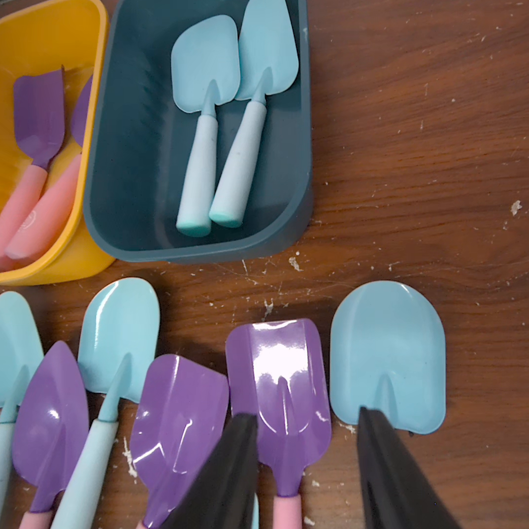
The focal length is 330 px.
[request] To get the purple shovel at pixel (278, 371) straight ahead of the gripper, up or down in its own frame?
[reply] Move the gripper down.
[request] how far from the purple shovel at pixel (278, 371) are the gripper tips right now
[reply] The gap is 13.6 cm.
